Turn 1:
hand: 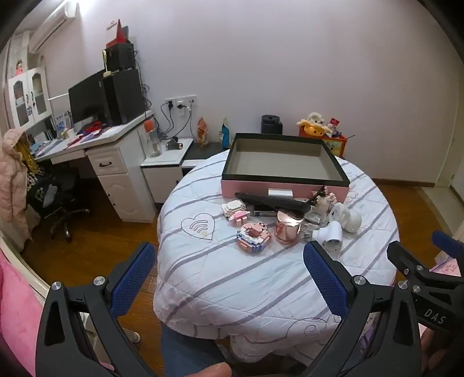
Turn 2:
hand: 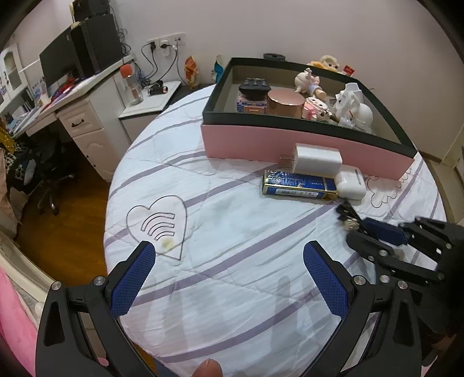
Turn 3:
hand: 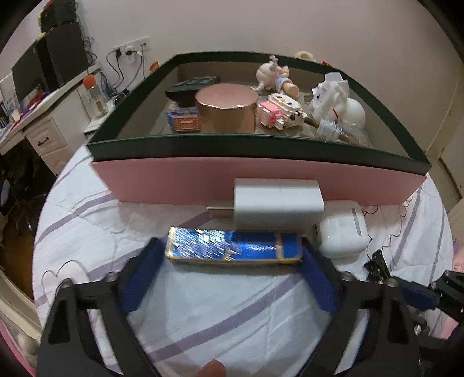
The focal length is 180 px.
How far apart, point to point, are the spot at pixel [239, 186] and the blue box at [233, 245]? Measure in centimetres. 3.4
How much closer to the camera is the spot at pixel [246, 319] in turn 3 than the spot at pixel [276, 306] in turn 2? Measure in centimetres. 3.1
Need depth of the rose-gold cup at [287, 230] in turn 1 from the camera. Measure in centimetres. 27.2
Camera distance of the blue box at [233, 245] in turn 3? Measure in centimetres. 9.9
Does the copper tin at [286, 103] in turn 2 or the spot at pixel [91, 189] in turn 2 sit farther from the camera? spot at pixel [91, 189] in turn 2
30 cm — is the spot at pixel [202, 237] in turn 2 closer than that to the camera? Yes.
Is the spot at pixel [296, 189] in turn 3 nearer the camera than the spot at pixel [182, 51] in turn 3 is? Yes.
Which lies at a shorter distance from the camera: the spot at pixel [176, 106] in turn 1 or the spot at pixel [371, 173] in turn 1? spot at pixel [176, 106] in turn 1
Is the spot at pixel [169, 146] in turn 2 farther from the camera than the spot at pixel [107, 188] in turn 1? No.
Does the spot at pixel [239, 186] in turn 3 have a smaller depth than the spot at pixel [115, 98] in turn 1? Yes.
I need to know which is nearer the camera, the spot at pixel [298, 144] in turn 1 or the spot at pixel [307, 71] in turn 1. spot at pixel [298, 144] in turn 1
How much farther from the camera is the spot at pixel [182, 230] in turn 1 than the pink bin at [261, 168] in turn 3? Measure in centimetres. 22.9
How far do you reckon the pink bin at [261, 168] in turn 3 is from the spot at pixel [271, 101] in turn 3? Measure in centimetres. 11.3
